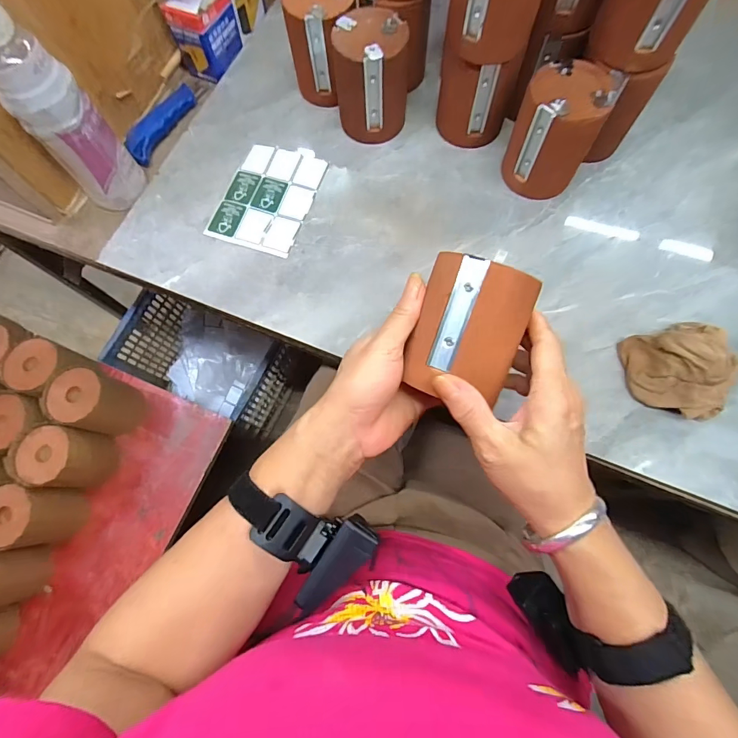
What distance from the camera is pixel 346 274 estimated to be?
449 millimetres

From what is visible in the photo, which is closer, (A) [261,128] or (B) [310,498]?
(B) [310,498]

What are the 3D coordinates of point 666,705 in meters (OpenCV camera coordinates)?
(0.170, 0.192, 0.236)

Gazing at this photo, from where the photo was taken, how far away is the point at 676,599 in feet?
3.232

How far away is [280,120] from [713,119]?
1.692ft

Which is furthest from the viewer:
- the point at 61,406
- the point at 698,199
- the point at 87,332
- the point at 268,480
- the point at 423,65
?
the point at 87,332

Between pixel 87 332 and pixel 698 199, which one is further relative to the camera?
pixel 87 332

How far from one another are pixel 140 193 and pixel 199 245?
108mm

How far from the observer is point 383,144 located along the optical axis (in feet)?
1.637

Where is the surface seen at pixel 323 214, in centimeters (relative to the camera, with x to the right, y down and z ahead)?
(-5.1, -17.6, 47.0)

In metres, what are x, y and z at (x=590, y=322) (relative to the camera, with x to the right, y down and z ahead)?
(0.224, -0.047, 0.416)

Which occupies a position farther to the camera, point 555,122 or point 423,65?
point 423,65

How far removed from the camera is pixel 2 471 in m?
0.561

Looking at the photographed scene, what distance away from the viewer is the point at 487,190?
0.471 m

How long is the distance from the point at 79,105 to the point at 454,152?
0.390 m

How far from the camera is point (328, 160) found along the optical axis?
49.1 centimetres

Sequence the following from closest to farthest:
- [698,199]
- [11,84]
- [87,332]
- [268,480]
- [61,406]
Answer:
[268,480]
[11,84]
[698,199]
[61,406]
[87,332]

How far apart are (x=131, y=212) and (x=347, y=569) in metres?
0.458

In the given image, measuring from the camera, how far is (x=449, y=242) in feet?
1.507

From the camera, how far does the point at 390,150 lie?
0.496 m

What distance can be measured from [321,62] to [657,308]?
0.452m

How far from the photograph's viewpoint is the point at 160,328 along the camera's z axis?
1030 mm

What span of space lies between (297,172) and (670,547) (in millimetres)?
1142
